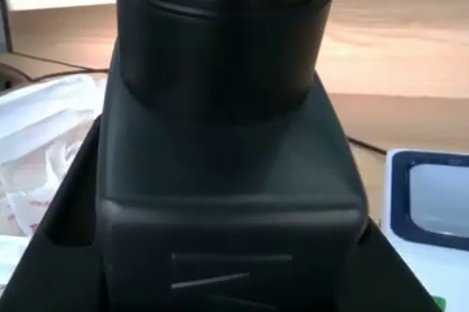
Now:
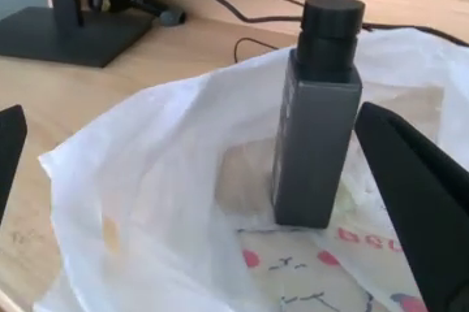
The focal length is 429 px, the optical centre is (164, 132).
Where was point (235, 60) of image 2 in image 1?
hidden
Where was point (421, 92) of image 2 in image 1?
[88, 111]
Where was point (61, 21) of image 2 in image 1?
out of view
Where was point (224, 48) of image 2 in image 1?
hidden
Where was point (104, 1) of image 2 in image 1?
out of view
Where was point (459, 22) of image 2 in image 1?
hidden
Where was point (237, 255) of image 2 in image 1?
out of view
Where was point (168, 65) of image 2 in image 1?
out of view
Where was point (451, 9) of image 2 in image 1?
hidden
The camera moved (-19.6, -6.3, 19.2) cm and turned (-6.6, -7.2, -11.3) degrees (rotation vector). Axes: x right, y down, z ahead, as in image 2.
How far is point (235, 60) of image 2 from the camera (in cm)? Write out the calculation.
In image 1: hidden, so can't triangulate
Depth by eye ≈ 53.6 cm
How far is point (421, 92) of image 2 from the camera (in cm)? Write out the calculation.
In image 1: (88, 111)
Lens distortion: small
Corrected for the turn = (88, 111) rotated by (6.6, 7.2, 11.3) degrees = (152, 53)
Shift in x = 152 - 421 = -269 px
Pixels from centre = 152 - 164 = -12 px
Depth = (focal length * move right - pixels from centre * move ahead) / shift = (429 * (-19.6) - (-12) * 19.2) / (-269) = (-8408.4 - (-230.4)) / (-269) = -8178 / (-269) = 30.4 cm
